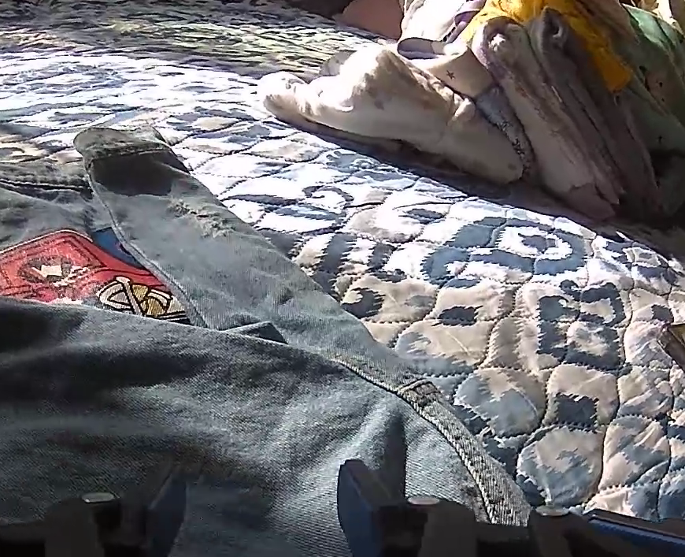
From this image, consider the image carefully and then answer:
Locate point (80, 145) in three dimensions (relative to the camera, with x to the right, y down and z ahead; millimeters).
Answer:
(-173, -94, 363)

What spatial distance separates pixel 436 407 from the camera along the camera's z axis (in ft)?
0.790

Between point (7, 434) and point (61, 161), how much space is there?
0.284 metres

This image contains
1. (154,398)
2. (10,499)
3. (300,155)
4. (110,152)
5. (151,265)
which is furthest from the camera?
(300,155)

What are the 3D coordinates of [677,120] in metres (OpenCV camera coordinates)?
(0.443, -0.214, 0.663)

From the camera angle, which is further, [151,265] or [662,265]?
[662,265]

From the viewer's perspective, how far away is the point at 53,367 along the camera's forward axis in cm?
19.8

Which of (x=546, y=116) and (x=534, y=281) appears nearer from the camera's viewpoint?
(x=534, y=281)

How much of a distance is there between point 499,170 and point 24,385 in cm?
50.5

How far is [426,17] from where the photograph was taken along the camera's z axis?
39.35 inches

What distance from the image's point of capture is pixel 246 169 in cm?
45.5

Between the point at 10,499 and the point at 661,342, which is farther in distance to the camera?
the point at 661,342

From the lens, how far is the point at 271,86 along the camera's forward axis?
23.06 inches

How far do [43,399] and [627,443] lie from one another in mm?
285

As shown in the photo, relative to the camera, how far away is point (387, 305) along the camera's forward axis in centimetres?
33.7

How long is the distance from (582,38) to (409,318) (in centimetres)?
42.5

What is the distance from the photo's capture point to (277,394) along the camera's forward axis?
8.90 inches

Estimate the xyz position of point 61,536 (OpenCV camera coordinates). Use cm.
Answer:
(-4.2, 3.9, 7.6)

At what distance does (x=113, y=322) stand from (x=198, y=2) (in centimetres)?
131.5

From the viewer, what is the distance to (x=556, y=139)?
579mm

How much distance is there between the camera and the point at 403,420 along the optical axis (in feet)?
0.758

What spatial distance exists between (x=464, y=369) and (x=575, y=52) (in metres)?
0.425

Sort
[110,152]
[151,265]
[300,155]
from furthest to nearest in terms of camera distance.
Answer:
[300,155] > [110,152] > [151,265]
